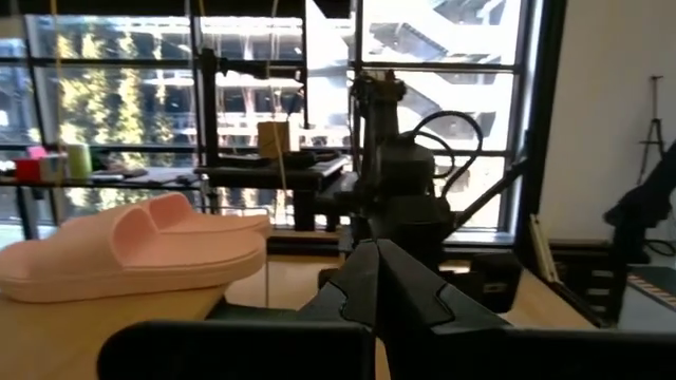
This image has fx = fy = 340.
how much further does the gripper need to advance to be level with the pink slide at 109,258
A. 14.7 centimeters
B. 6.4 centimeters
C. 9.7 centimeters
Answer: A
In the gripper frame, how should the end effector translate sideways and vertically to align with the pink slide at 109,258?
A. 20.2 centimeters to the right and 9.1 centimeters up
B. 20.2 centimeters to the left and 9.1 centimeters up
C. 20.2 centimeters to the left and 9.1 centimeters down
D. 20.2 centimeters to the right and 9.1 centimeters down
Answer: C
